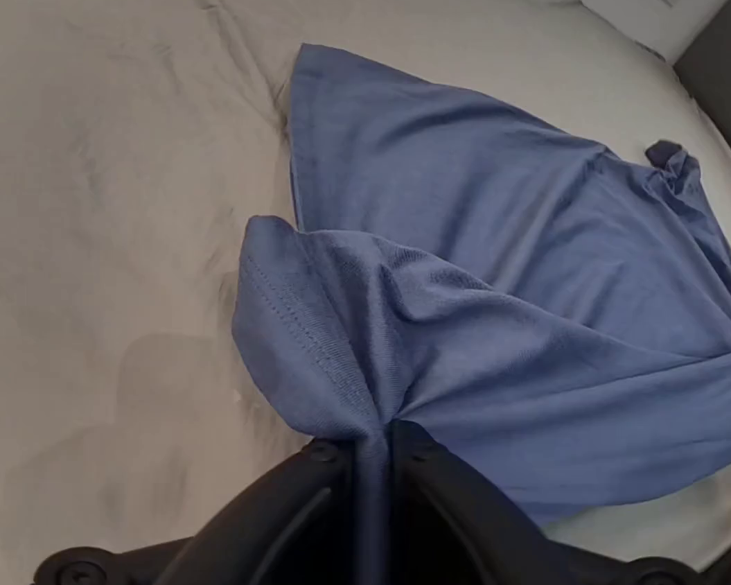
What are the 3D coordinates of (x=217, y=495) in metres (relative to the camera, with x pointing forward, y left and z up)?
(0.152, 0.065, -0.090)

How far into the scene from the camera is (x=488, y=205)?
270 mm

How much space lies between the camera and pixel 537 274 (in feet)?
0.847

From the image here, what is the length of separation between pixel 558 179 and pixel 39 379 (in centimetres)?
39.1

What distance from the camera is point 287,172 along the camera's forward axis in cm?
24.1

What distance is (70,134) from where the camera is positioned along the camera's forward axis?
0.656ft

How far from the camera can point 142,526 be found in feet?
0.443

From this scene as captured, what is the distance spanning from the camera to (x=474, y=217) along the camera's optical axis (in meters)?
0.261

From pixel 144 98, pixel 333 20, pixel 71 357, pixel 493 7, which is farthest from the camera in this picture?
pixel 493 7

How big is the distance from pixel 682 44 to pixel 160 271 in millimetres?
1848

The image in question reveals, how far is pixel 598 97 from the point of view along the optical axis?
0.505 metres

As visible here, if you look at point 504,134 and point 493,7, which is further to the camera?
point 493,7

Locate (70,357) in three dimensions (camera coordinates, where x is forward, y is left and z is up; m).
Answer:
(0.154, 0.142, -0.034)

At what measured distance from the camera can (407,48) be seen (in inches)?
14.45

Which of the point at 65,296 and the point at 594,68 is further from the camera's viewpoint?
the point at 594,68

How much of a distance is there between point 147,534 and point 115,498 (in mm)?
21

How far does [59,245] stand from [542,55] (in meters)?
0.661

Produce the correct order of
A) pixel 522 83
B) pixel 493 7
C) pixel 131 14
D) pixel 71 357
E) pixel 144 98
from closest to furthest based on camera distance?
pixel 71 357, pixel 144 98, pixel 131 14, pixel 522 83, pixel 493 7

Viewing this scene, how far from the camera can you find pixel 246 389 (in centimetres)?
17.7

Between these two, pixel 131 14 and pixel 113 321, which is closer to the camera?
pixel 113 321

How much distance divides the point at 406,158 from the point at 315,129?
0.068m

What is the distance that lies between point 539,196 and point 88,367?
1.059 feet

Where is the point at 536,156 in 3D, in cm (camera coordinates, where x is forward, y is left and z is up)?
(31.7, -15.4, 12.0)
